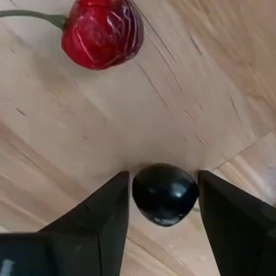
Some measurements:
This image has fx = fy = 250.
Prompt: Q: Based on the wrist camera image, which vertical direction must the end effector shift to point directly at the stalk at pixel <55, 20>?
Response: Up, in the image.

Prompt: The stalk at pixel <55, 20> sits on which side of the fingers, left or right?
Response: Left, that's it.

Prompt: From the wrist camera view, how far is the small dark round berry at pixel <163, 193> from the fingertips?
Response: Estimated at 1.5 centimeters.

